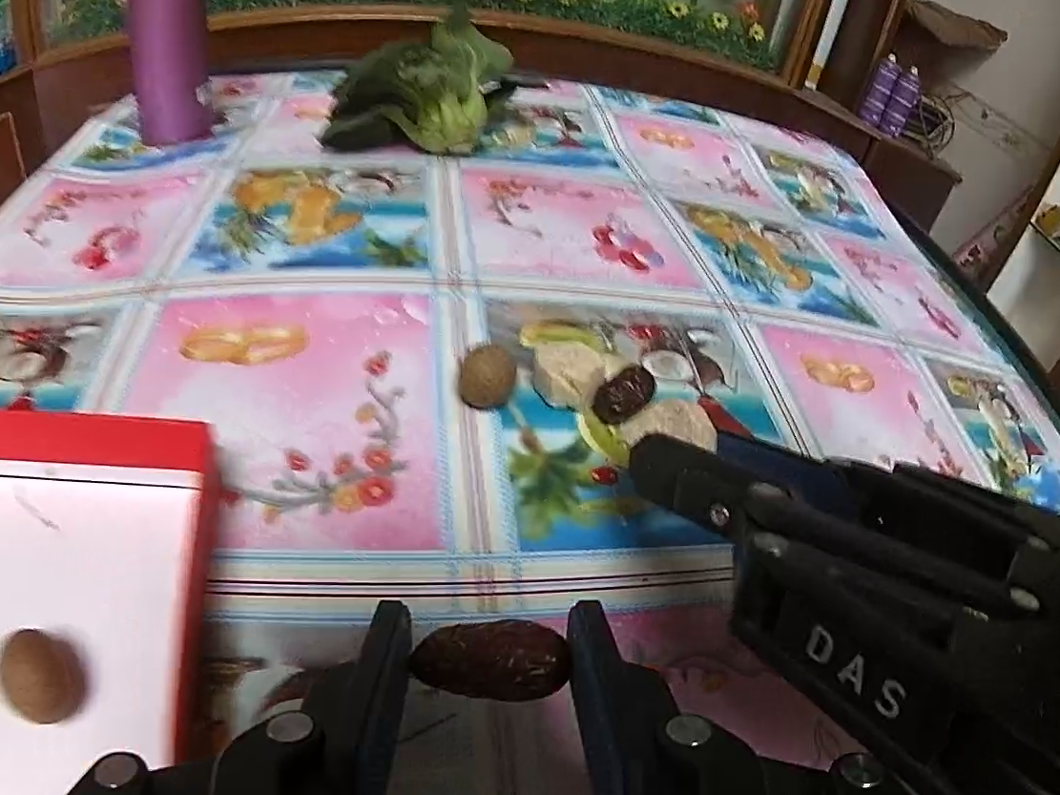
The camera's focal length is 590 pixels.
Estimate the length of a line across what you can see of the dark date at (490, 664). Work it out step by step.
Physical size ≈ 1.6 cm
Edge pixels: (490, 622), (490, 700)
Size in pixels = 700 - 622 = 78 px
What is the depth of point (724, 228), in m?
0.351
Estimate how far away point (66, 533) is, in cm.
15.1
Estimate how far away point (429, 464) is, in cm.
19.5
